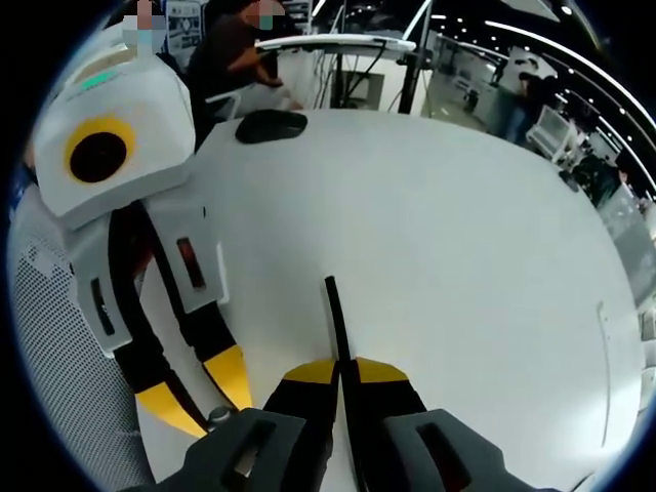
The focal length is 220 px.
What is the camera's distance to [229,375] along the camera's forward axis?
0.278ft

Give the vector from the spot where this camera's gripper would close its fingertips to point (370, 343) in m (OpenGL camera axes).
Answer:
(0.016, 0.005, -0.004)

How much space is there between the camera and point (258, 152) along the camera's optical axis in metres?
0.237

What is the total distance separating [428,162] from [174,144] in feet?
0.906

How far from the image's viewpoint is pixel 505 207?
220 millimetres

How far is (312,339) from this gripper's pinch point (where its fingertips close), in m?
0.022

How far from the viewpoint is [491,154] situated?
0.307m

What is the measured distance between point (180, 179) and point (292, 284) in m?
0.099

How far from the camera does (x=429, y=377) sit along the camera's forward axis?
0.117 m

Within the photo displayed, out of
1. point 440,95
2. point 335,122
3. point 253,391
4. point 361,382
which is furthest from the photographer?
point 440,95

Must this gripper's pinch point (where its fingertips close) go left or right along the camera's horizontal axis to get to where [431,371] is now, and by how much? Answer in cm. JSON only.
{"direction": "right", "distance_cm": 5.7}

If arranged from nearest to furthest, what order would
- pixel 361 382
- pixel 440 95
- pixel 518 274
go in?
pixel 361 382, pixel 518 274, pixel 440 95

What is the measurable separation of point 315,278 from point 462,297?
11.6 centimetres

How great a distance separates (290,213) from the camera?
0.183m

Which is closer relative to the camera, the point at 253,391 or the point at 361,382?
the point at 361,382

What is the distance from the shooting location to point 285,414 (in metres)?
0.057

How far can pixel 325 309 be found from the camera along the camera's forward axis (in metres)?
0.140

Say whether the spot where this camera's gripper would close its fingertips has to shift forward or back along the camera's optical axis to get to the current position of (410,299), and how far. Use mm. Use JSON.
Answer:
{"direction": "forward", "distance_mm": 22}

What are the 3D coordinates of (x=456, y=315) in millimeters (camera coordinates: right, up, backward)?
(89, -46, -142)

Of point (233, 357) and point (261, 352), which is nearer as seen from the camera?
point (233, 357)

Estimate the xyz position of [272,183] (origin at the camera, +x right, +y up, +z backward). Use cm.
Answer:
(-6.7, 7.1, -20.4)

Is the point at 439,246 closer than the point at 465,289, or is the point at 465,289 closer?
the point at 465,289

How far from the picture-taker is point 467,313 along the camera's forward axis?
0.469ft

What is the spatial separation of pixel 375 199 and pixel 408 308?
107mm

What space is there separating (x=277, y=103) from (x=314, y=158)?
3.018 feet

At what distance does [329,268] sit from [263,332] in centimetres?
6.5

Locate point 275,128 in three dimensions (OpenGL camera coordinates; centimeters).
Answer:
(-8.1, 16.1, -23.5)
